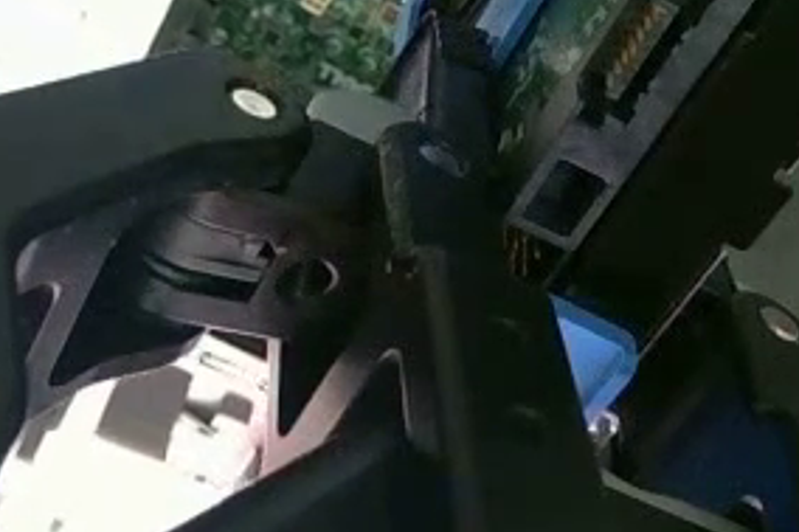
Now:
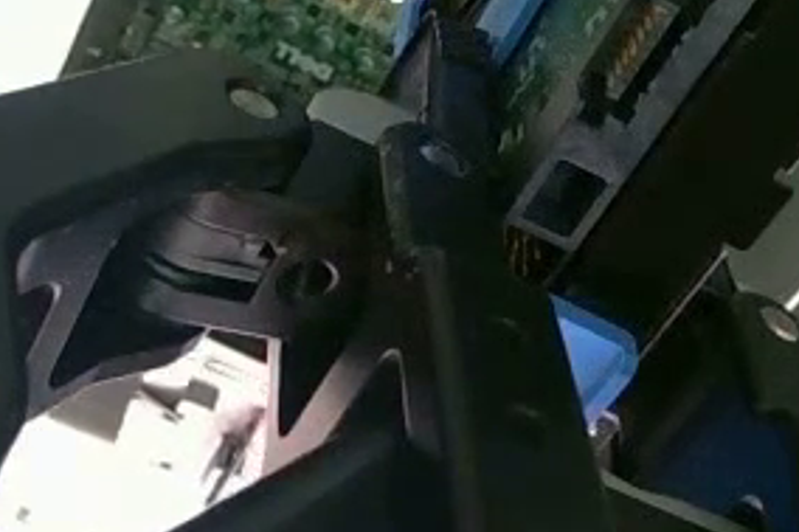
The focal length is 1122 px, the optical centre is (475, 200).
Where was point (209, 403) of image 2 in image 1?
[244, 417]
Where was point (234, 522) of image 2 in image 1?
on the gripper
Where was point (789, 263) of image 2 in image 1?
out of view
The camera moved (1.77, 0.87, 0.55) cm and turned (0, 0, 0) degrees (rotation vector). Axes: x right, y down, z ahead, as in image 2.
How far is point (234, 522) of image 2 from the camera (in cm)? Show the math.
Same point in image 1: it moves with the camera, so can't triangulate
Estimated depth ≈ 7.2 cm
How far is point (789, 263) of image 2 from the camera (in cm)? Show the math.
Same point in image 1: out of view, so can't triangulate
Estimated depth ≈ 37.7 cm
